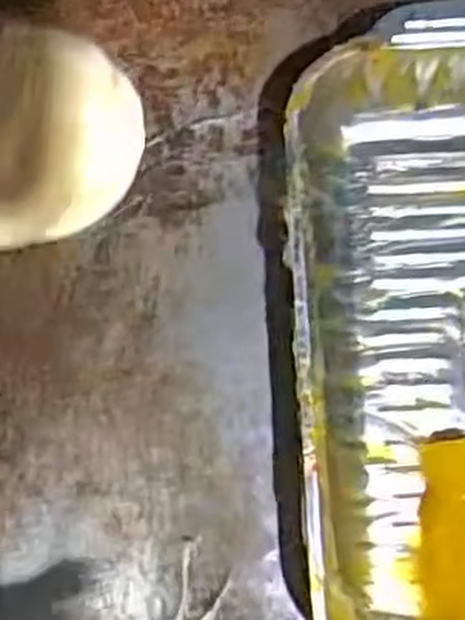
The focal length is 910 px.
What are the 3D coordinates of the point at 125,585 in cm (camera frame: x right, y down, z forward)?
(-6.7, 16.9, 58.6)

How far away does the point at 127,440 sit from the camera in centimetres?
60.0

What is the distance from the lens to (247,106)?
2.064 ft

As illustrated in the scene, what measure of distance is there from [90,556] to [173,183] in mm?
248

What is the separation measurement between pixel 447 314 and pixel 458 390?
5.0 cm

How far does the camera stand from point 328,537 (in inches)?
20.56

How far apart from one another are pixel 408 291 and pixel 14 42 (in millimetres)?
360

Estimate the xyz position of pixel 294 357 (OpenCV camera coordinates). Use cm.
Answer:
(3.7, 2.7, 53.7)

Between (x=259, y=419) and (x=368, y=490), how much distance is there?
0.082 meters

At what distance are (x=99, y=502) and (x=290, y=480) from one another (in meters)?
0.131

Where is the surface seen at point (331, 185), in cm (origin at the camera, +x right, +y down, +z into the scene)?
(6.8, -8.6, 61.8)

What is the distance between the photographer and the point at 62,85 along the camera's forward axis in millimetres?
335

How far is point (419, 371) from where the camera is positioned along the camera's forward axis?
23.77 inches

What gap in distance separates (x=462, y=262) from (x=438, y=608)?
0.219 meters

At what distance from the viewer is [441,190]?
623 mm

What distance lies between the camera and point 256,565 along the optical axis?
1.911 feet

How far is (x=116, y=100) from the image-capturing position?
351mm

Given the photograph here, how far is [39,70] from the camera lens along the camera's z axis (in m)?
0.330
